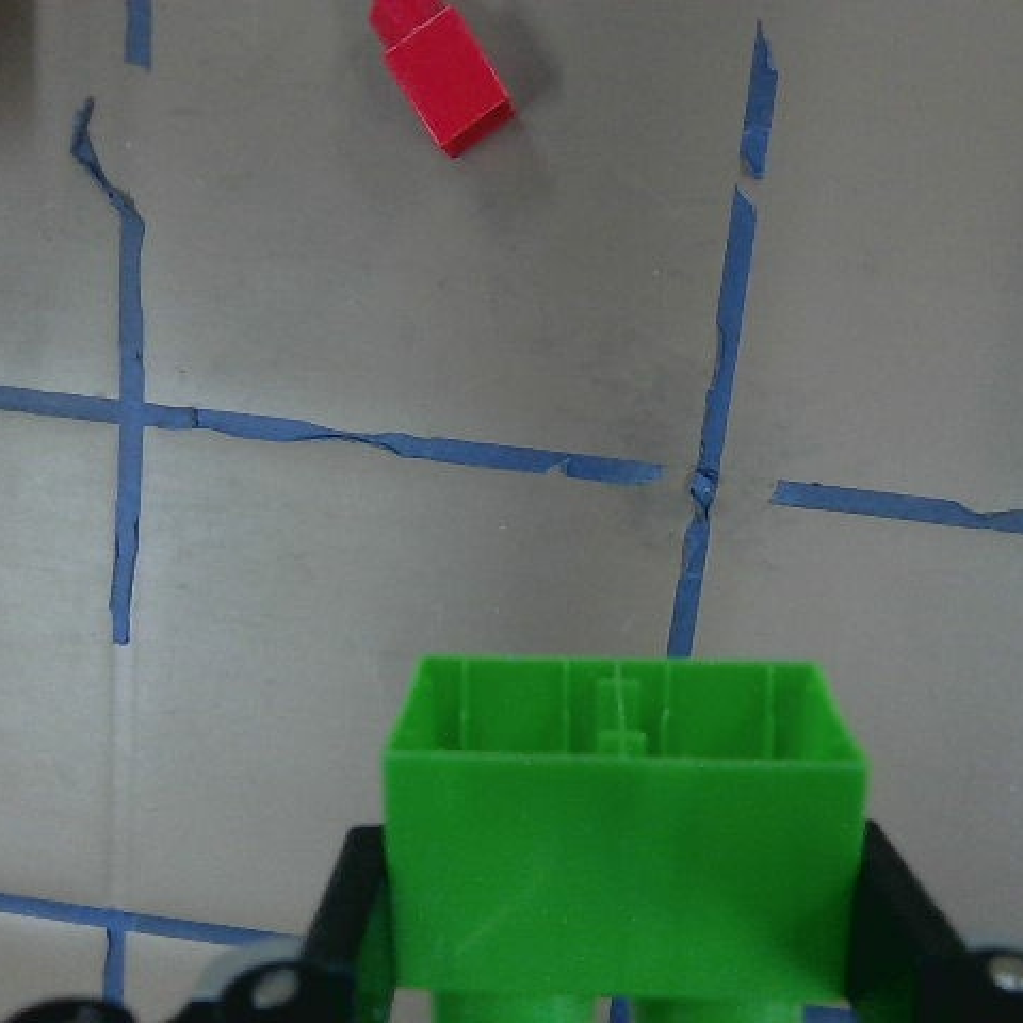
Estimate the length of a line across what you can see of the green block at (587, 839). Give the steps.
Actual size ≈ 6.4 cm
Edge pixels: (386, 839), (862, 839)
Apparent size = 862 − 386 = 476 px
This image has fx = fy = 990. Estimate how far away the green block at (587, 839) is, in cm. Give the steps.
Depth = focal length × actual size / apparent size = 990 × 6.4 / 476 = 13.3 cm
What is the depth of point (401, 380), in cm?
40.2
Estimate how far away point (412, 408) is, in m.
0.405
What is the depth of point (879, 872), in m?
0.134
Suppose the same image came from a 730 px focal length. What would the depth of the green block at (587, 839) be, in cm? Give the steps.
Depth = focal length × actual size / apparent size = 730 × 6.4 / 476 = 9.8 cm
